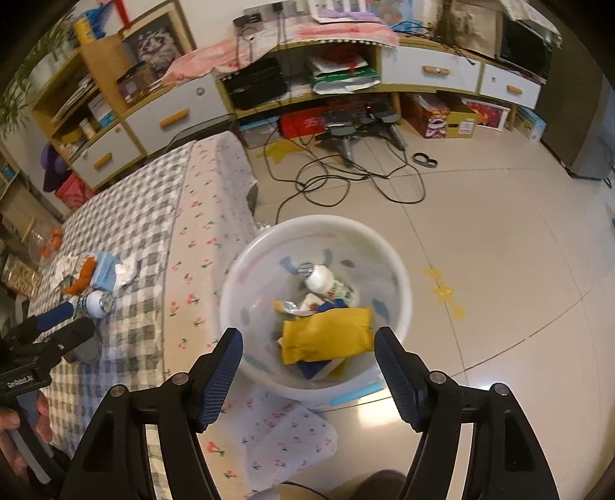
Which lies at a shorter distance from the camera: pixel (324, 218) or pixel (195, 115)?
Looks like pixel (324, 218).
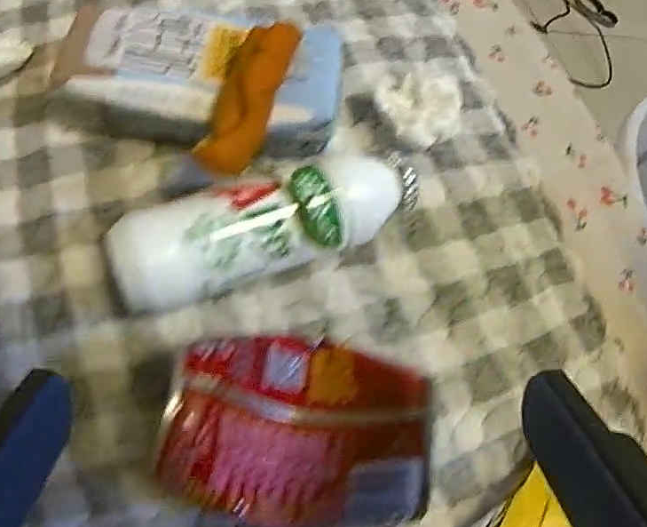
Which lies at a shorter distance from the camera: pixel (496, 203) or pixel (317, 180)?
Looks like pixel (317, 180).
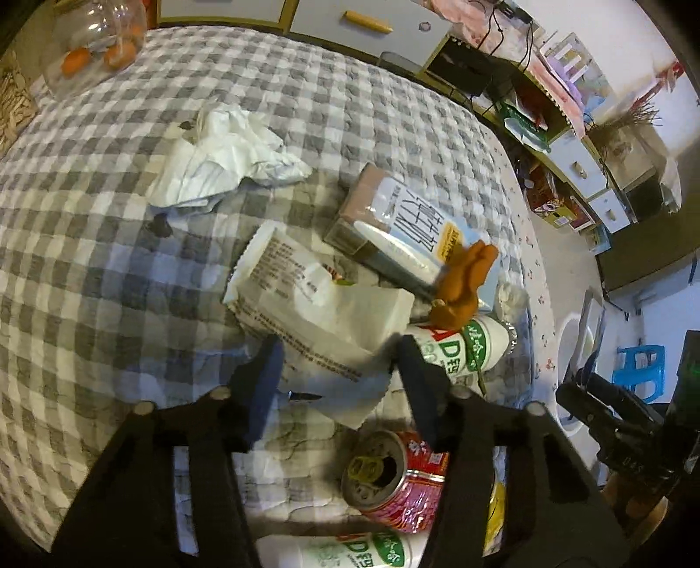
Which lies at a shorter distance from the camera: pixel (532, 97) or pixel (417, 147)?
Looks like pixel (417, 147).
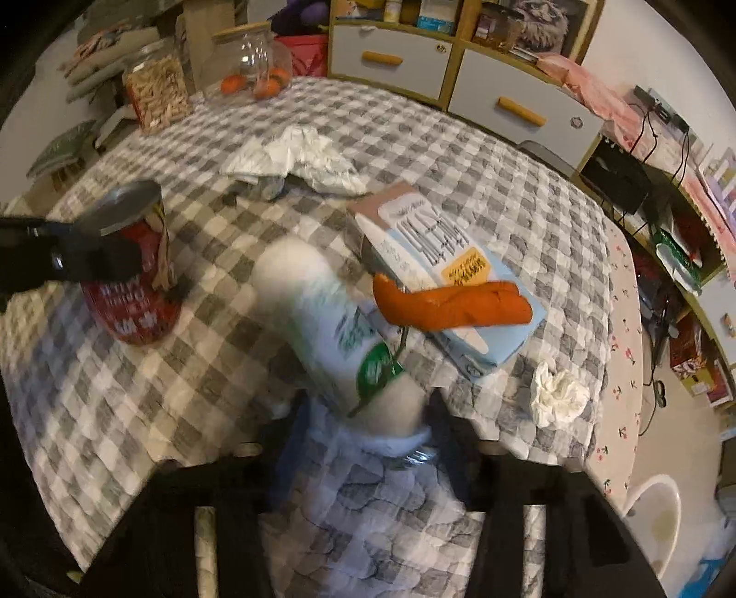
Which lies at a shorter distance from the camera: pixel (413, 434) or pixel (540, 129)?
Looks like pixel (413, 434).
